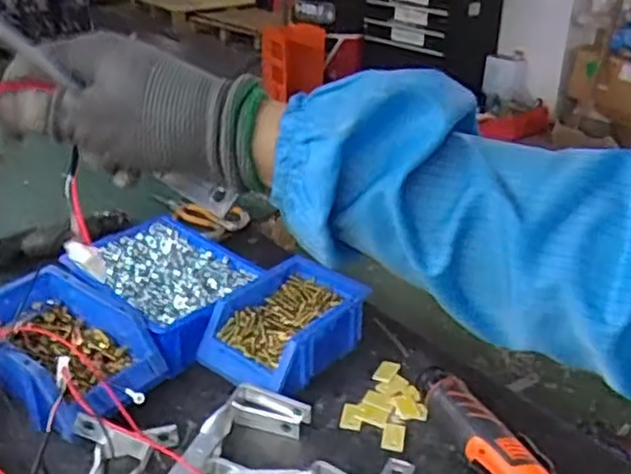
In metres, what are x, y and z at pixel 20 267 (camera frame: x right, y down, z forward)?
(-0.363, 0.037, 0.821)

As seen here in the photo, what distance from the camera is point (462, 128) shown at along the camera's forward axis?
0.344m

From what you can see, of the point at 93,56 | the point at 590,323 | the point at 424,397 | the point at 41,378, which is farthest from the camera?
the point at 424,397

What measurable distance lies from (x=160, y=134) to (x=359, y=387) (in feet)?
1.369

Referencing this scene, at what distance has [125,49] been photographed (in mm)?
344

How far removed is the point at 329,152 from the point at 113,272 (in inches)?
19.33

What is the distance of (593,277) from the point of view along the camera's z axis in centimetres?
30.2

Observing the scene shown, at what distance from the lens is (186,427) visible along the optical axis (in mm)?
615

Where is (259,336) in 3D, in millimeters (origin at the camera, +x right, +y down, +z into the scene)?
(-55, 98, 668)

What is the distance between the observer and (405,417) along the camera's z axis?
631mm

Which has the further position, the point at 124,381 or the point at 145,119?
the point at 124,381

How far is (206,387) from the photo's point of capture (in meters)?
0.666

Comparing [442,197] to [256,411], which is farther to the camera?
[256,411]

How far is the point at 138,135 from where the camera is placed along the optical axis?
0.326 meters

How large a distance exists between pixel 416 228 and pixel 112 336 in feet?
1.446

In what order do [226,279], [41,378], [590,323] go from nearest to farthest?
[590,323], [41,378], [226,279]

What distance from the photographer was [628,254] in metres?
0.301

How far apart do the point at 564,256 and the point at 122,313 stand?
0.459 metres

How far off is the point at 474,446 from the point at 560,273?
29.7cm

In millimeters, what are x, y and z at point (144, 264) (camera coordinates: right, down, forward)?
(-193, 31, 758)

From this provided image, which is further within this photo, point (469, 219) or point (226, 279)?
point (226, 279)

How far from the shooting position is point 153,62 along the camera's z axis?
0.339m
